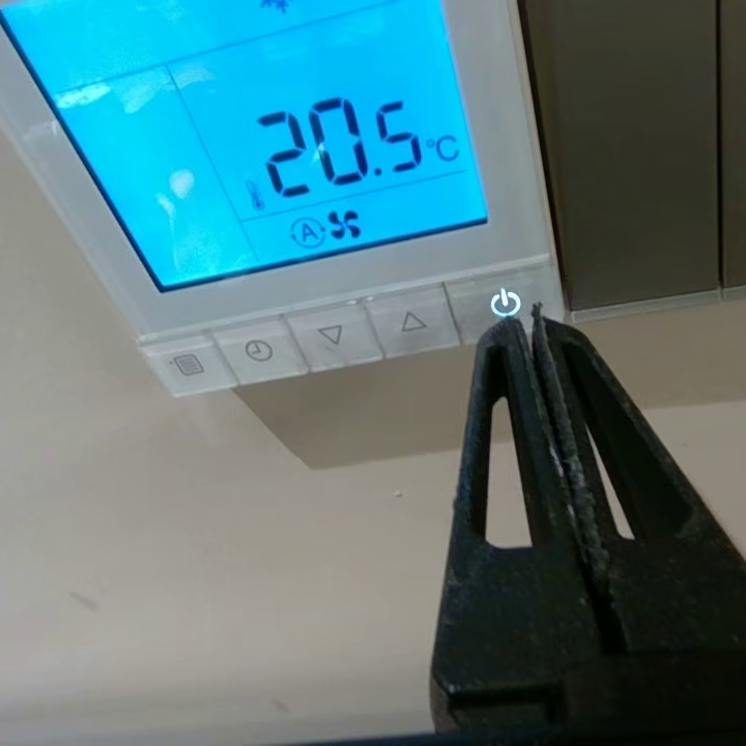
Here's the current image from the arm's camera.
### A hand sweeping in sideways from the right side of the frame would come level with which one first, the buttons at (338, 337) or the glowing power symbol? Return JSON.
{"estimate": "the glowing power symbol"}

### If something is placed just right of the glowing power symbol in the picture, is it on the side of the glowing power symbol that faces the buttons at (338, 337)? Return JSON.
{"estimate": "no"}

